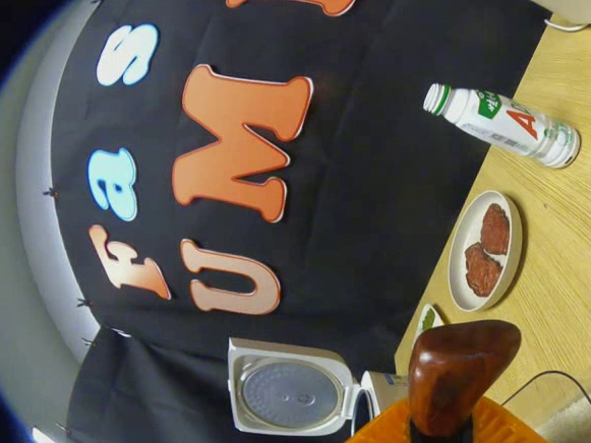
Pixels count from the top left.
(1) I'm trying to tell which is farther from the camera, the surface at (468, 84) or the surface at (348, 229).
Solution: surface at (348, 229)
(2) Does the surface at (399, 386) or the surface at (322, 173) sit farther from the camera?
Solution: surface at (322, 173)
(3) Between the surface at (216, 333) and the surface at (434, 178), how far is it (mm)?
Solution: 896
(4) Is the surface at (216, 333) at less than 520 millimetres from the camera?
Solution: no
